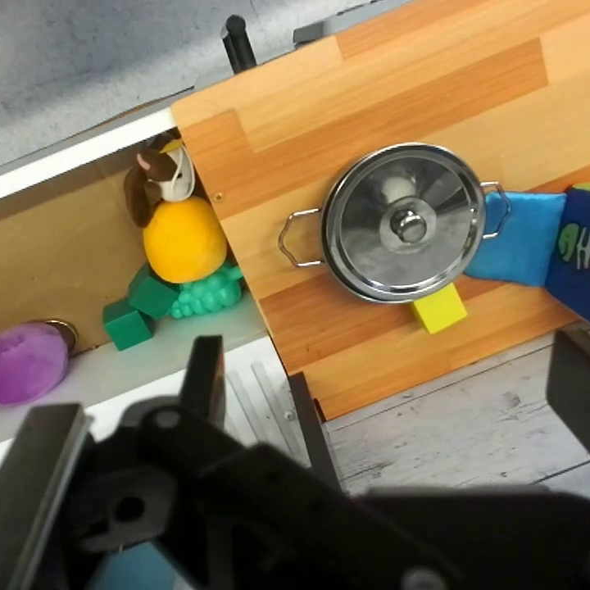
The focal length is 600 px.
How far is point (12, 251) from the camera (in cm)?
46.6
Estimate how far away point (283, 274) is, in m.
0.40
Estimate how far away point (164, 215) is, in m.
0.42
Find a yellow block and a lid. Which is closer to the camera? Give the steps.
Yellow block: at (439, 310), depth ≈ 41.2 cm
Lid: at (403, 222), depth ≈ 37.3 cm
Depths: 37.3 < 41.2
Closer to the camera: lid
